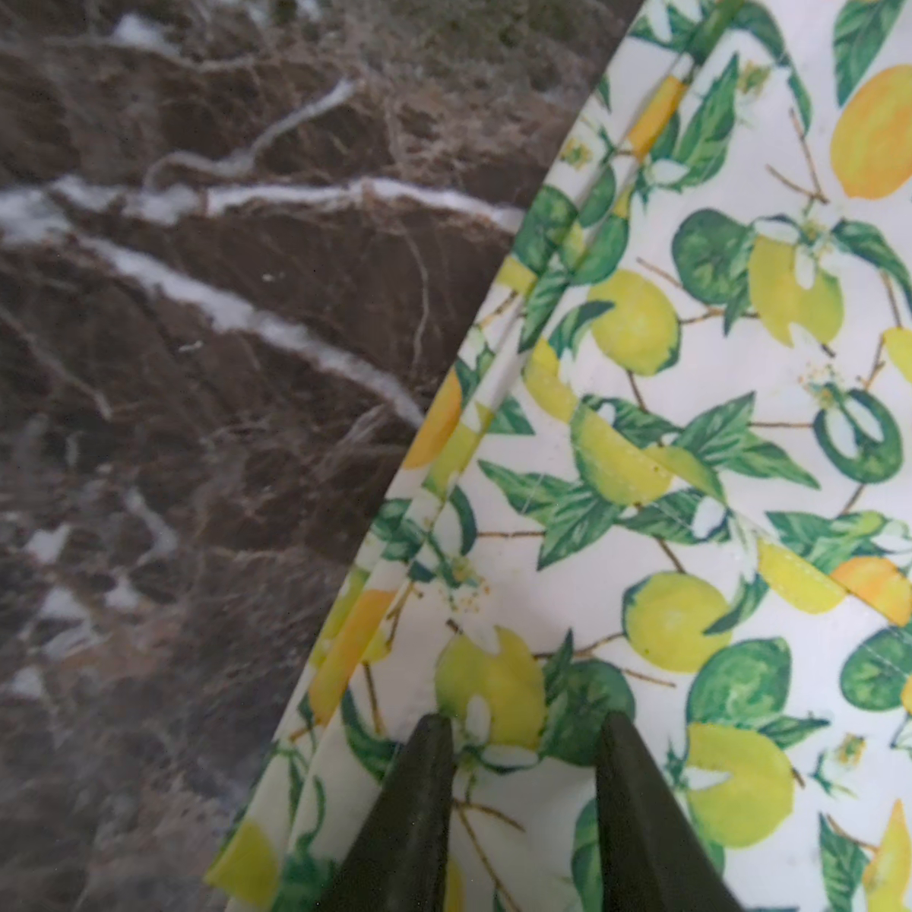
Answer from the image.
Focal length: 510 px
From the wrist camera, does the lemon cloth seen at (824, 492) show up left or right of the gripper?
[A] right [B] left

[A] right

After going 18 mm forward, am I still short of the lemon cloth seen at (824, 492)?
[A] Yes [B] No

[A] Yes

